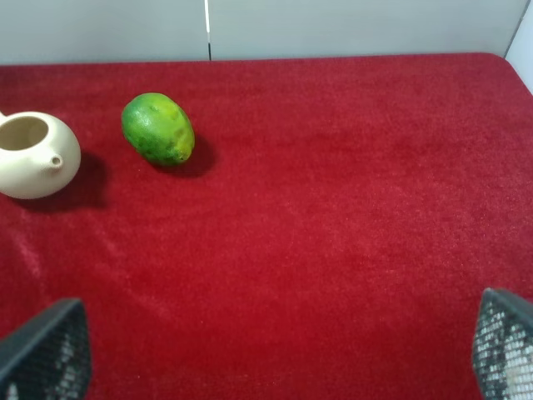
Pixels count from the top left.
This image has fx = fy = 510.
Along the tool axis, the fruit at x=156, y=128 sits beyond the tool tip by 383 mm.
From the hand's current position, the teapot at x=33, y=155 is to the left.
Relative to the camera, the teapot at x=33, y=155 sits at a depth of 451 mm.
